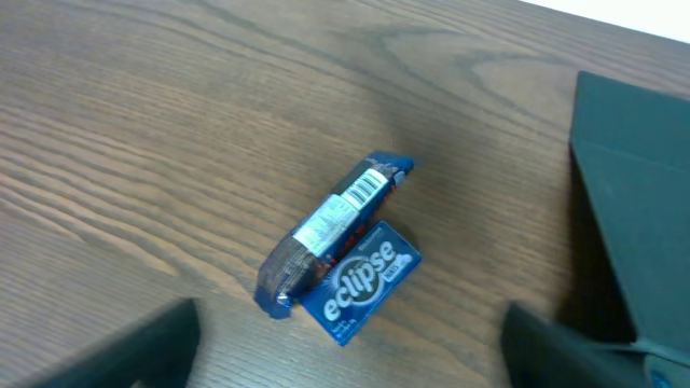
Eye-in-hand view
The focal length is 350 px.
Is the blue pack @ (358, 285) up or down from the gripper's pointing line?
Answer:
down
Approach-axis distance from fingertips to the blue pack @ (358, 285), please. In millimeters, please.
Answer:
102
